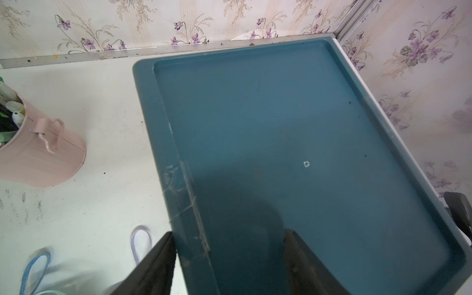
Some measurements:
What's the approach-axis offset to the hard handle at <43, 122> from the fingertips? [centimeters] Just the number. 13.2
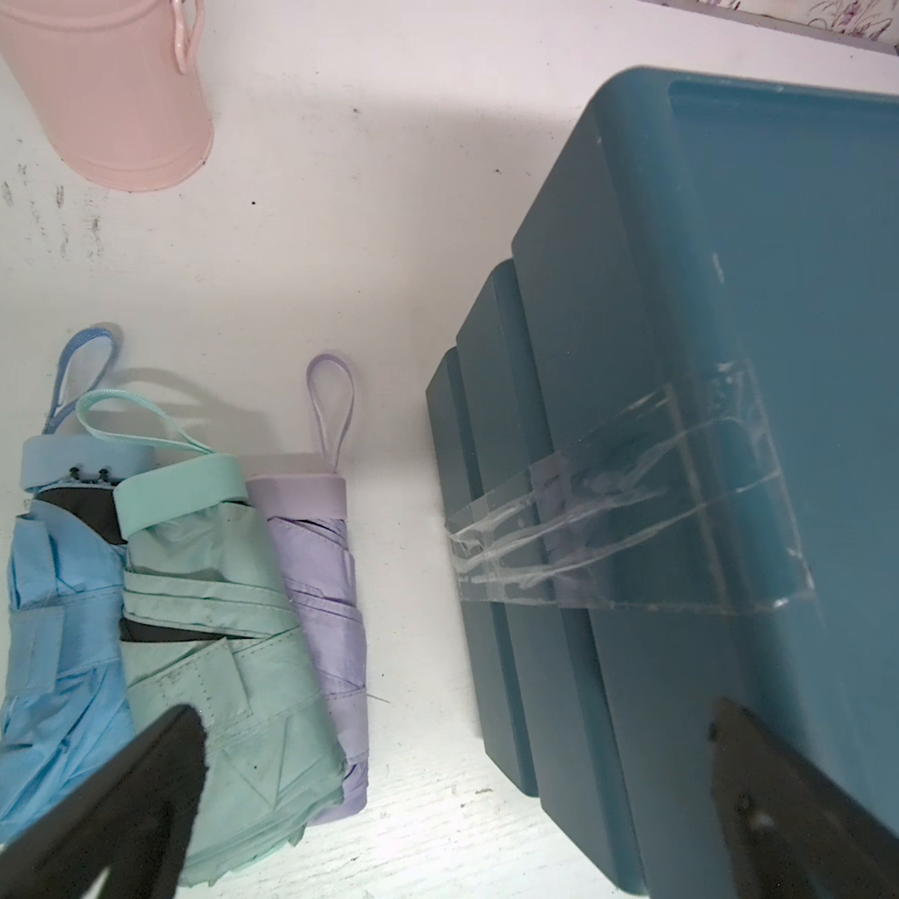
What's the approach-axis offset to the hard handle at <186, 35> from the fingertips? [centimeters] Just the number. 25.5
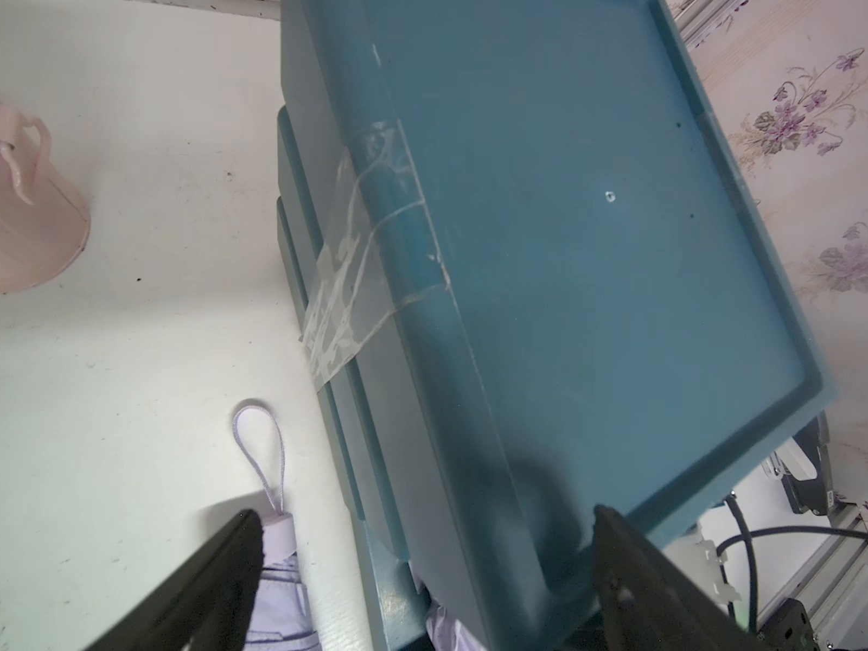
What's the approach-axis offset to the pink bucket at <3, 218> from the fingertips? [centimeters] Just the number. 13.4
